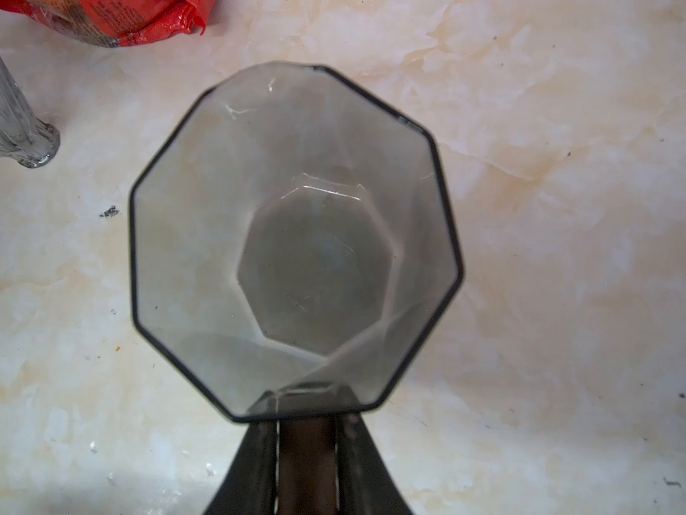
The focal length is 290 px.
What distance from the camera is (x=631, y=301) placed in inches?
6.52

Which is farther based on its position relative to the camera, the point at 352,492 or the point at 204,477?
the point at 204,477

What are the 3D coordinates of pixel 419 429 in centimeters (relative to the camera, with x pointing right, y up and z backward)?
(3.7, -8.0, -15.3)

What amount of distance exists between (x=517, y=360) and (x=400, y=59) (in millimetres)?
176

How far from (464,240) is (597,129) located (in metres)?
0.097

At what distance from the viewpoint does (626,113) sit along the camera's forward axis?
0.596ft

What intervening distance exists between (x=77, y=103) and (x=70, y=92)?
11 millimetres

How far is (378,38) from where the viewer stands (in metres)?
0.188

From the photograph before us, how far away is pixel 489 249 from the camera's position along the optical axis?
0.551 ft

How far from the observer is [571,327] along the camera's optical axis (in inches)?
6.41

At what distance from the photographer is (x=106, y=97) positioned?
7.01 inches

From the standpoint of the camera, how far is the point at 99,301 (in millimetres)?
157

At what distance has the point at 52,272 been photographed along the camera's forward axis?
159 millimetres

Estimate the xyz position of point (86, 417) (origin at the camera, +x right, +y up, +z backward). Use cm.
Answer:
(-14.4, -8.4, -14.8)

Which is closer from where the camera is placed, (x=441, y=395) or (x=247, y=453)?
(x=247, y=453)

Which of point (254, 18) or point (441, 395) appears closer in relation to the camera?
point (441, 395)
